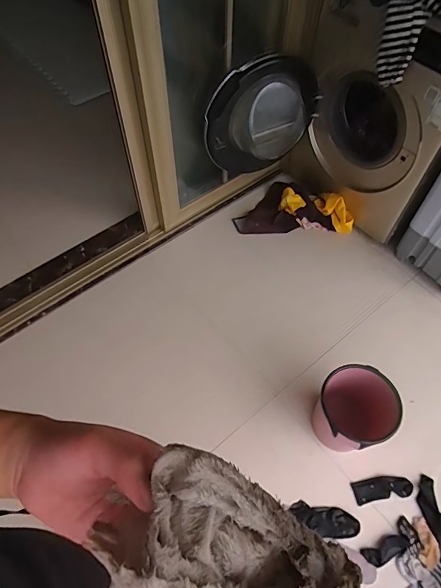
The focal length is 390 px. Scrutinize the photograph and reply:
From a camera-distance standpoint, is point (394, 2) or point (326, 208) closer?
point (394, 2)

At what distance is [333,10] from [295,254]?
84.1cm

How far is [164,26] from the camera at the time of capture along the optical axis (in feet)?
6.12

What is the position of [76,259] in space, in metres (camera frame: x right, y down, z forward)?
(-0.603, -0.143, 1.645)

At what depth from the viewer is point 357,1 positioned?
114.6 centimetres

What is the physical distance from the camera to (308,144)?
5.420 ft

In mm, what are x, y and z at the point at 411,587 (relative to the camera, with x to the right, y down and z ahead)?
(525, 803, 1080)

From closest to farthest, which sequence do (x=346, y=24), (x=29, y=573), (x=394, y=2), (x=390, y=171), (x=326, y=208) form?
(x=29, y=573) < (x=394, y=2) < (x=346, y=24) < (x=390, y=171) < (x=326, y=208)

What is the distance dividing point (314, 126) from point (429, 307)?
84.0cm

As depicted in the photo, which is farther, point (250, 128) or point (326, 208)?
point (326, 208)

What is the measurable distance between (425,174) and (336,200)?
0.36 m

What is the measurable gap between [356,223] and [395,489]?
991 mm

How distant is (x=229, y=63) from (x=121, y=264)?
85.7 centimetres

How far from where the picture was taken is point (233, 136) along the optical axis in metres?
1.40

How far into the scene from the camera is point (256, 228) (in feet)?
5.66

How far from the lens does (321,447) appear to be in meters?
1.28

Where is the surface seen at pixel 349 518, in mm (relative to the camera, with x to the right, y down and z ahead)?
(381, 664, 1167)

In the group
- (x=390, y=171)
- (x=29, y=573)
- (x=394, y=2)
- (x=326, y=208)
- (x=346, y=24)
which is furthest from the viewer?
(x=326, y=208)

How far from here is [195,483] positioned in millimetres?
215

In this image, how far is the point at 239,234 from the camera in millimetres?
1711

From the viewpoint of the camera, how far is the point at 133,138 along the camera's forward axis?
1.48m

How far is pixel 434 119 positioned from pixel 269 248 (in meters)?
0.74
